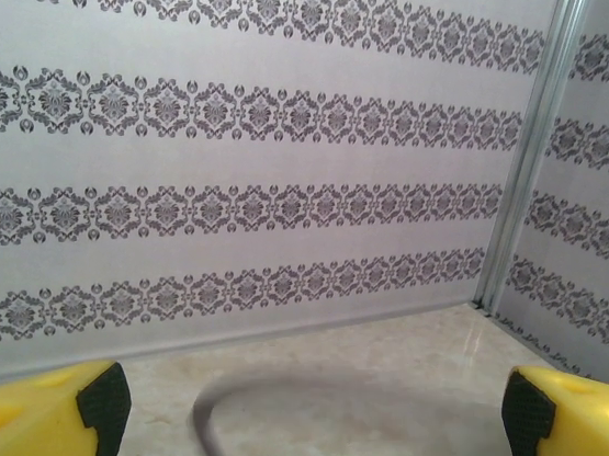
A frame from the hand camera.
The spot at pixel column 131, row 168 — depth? 0.540 m.
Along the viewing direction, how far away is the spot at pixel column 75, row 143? 0.504 m.
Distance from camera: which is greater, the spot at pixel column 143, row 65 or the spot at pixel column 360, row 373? The spot at pixel column 360, row 373.
